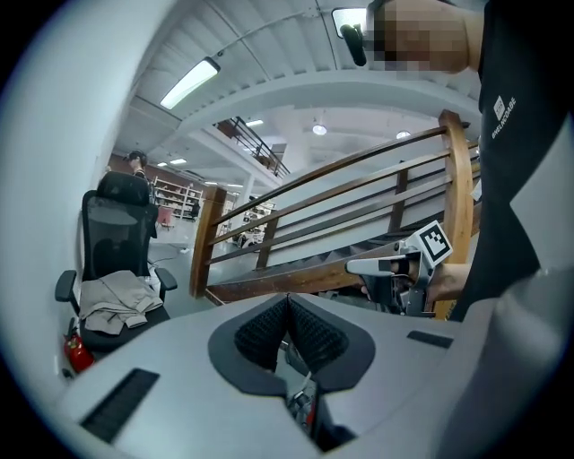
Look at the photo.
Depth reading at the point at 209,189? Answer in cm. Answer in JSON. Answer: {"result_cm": 135}
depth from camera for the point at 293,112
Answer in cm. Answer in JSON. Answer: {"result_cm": 396}
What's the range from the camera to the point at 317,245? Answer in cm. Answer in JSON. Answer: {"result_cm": 243}
